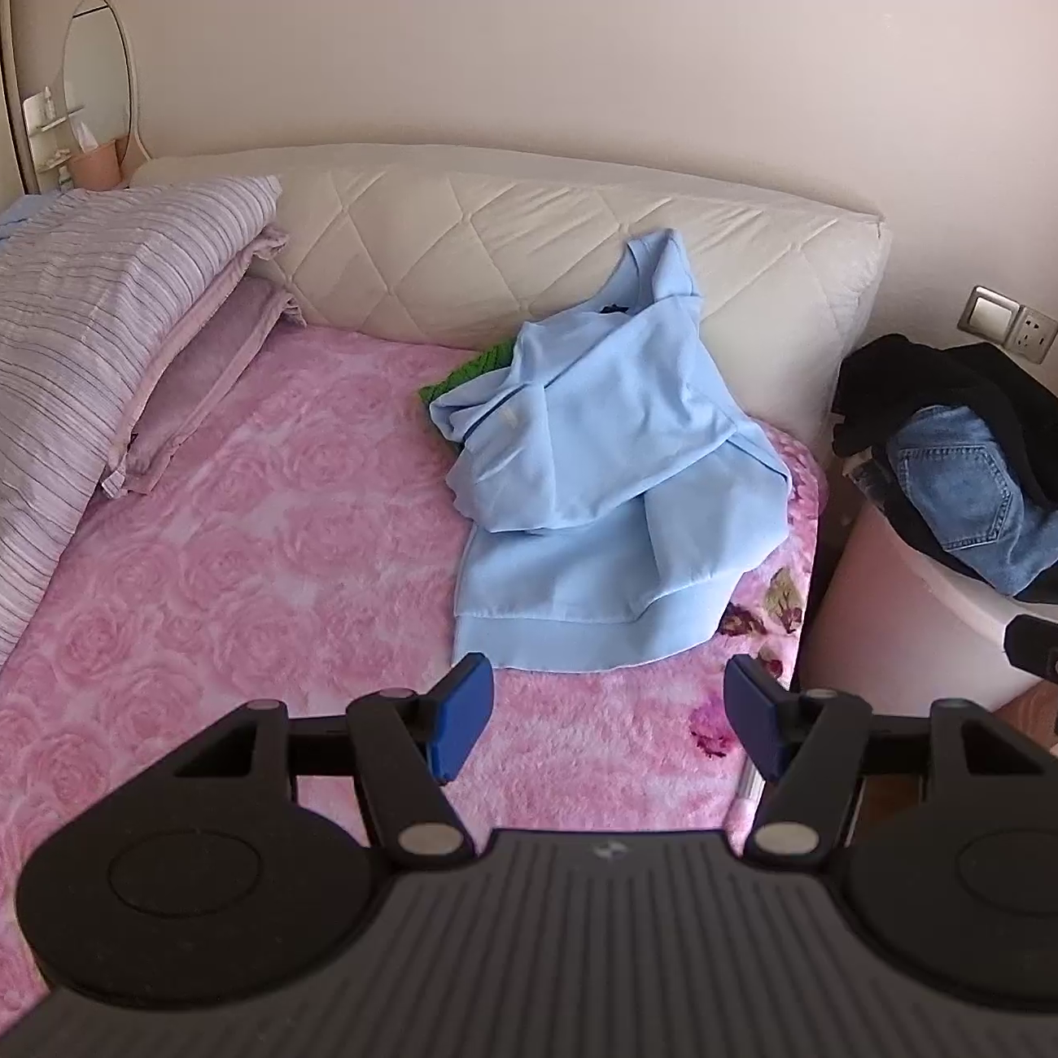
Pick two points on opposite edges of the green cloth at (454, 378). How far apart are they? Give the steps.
Physical size: about 13.4 cm
Opposite edges: (419, 397), (512, 350)
Size in the image = sqrt((512 - 419)^2 + (397 - 350)^2) = 104 px
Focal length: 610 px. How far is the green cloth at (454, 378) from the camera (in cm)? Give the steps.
Depth = focal length * physical size / size in the image = 610 * 13.4 / 104 = 78.6 cm
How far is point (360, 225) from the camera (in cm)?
79.5
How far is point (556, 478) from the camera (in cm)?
63.3
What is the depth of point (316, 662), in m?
0.561
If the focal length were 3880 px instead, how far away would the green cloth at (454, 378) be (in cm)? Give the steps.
Depth = focal length * physical size / size in the image = 3880 * 13.4 / 104 = 499.9 cm
